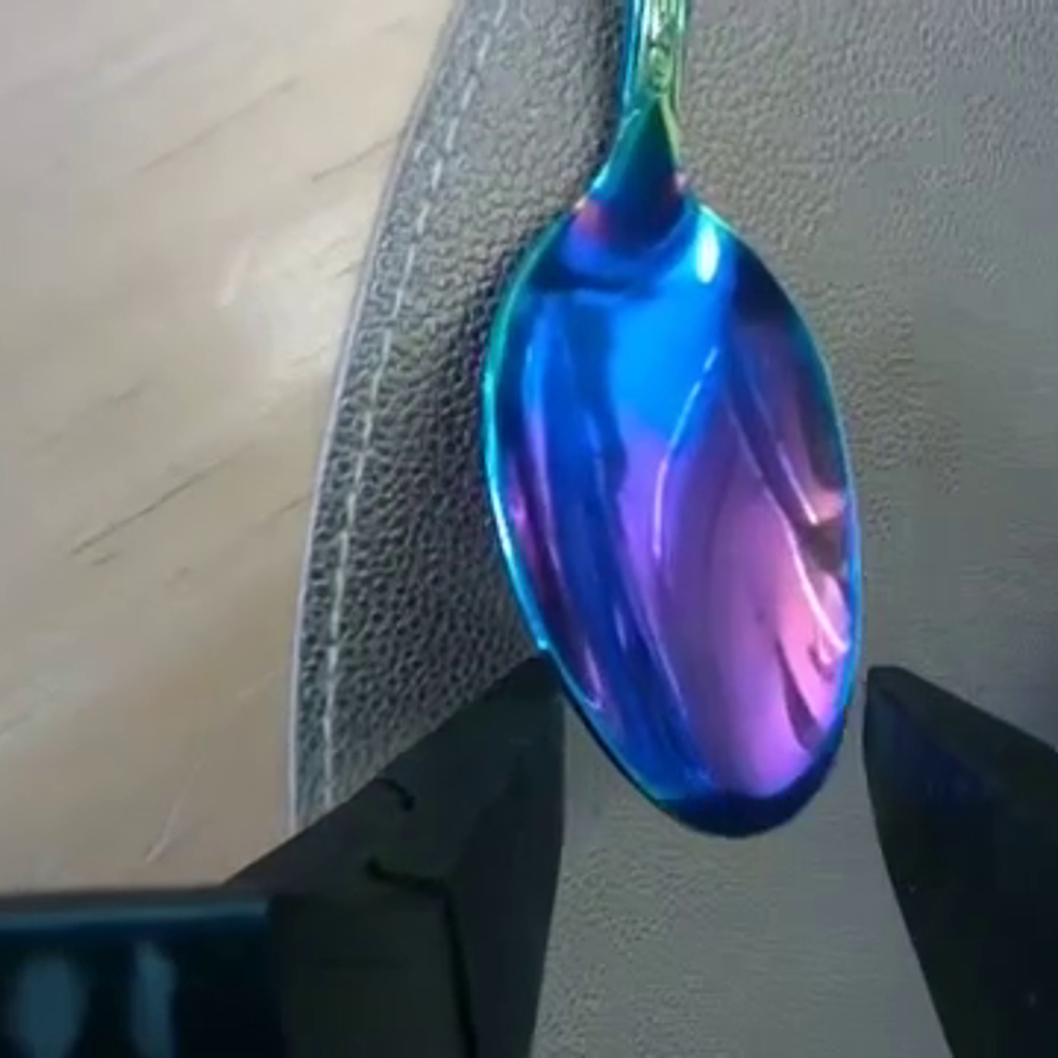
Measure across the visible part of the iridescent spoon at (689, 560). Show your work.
Actual size ≈ 6.5 cm
Opposite edges: (594, 179), (757, 830)
Apparent size = √((757 - 594)² + (830 - 179)²) = 671 px
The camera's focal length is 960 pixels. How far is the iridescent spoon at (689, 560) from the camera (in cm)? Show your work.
Depth = focal length × actual size / apparent size = 960 × 6.5 / 671 = 9.3 cm
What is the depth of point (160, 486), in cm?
8.5
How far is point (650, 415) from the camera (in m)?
0.088
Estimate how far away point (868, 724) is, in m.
0.104
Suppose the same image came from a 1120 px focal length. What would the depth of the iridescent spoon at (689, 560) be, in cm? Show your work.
Depth = focal length × actual size / apparent size = 1120 × 6.5 / 671 = 10.8 cm
